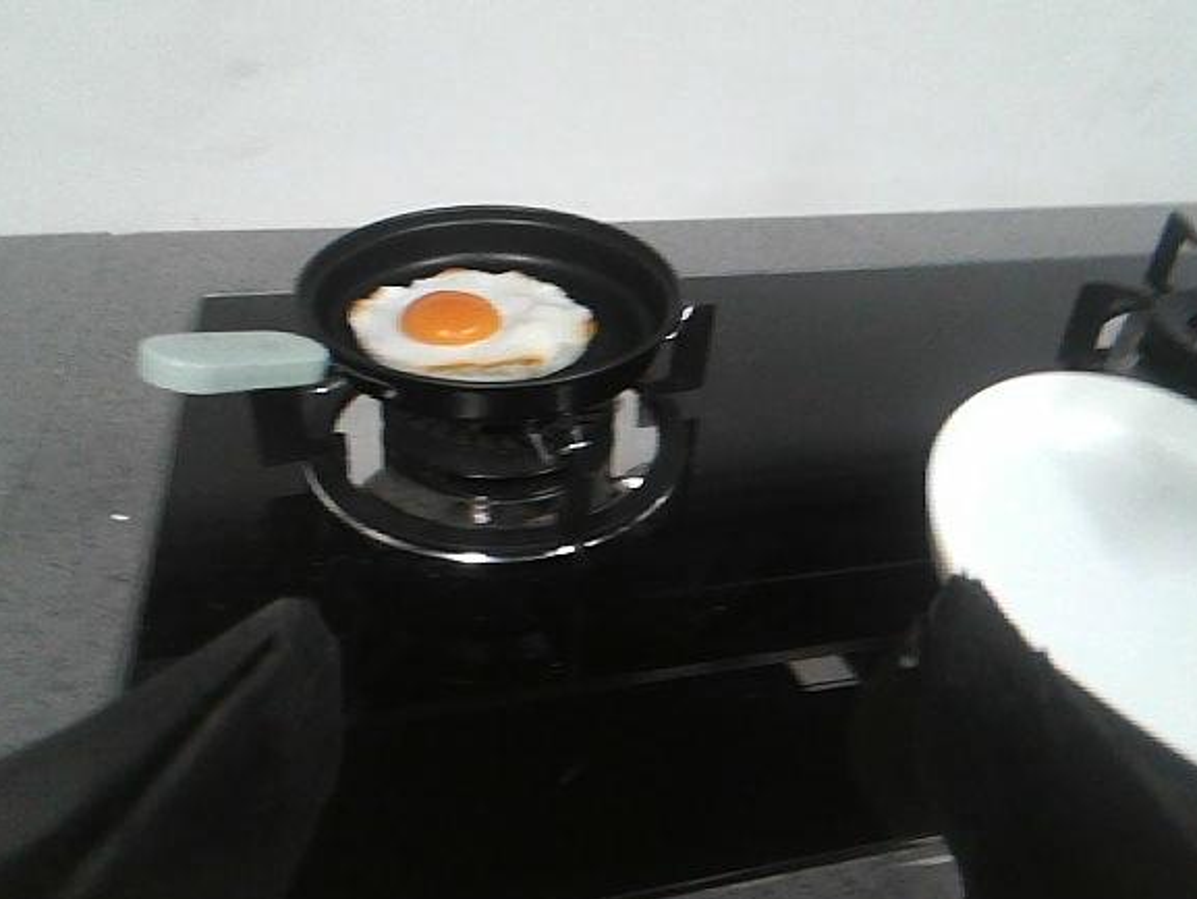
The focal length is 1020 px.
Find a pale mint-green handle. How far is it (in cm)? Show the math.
Position in the image: (187, 362)
Edges: (140, 365), (328, 359)
Size in pixels = √((328 - 140)² + (365 - 359)²) = 188 px
Physical size ≈ 6.1 cm
Depth = focal length × physical size / size in pixels = 1020 × 6.1 / 188 = 33.1 cm
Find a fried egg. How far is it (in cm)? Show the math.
Position in the image: (459, 322)
Edges: (349, 316), (593, 334)
Size in pixels = √((593 - 349)² + (334 - 316)²) = 245 px
Physical size ≈ 10.7 cm
Depth = focal length × physical size / size in pixels = 1020 × 10.7 / 245 = 44.5 cm
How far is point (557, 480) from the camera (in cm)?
44.8
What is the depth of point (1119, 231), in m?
0.78
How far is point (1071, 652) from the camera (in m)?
0.37
